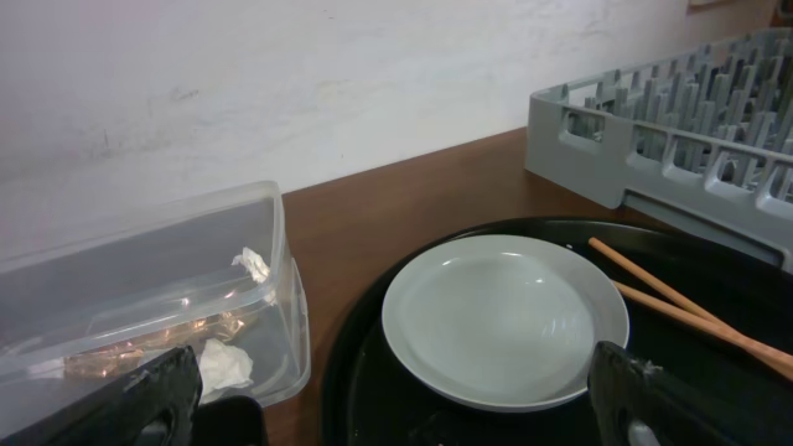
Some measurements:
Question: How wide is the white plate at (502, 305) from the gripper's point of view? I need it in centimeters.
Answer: 18.2 cm

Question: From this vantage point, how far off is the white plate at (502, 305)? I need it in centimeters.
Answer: 34.6 cm

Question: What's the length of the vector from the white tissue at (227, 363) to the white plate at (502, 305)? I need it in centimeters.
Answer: 22.3 cm

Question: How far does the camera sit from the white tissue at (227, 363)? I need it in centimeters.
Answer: 28.9 cm

